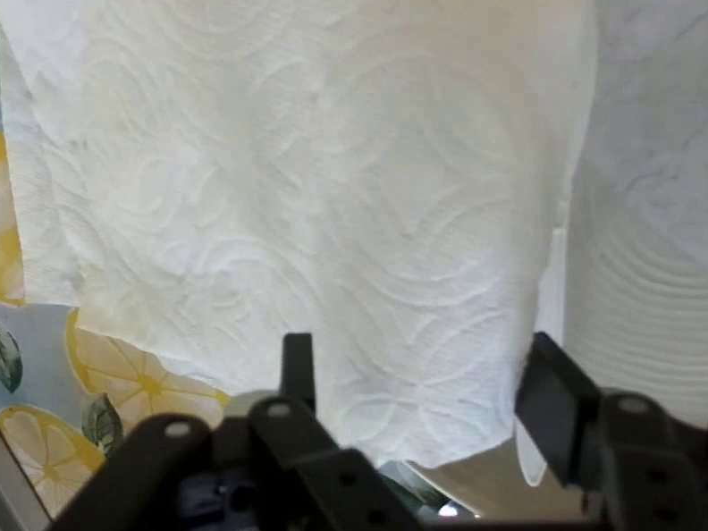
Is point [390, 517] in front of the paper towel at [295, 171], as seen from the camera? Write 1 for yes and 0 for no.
1
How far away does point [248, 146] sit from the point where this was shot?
about 17.6 centimetres
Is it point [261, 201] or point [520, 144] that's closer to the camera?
point [520, 144]
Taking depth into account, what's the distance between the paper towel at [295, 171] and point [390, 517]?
about 10.5 centimetres
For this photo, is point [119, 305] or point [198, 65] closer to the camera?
point [198, 65]
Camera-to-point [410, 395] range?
about 17.8 centimetres
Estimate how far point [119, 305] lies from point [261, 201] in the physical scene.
about 7.3 centimetres
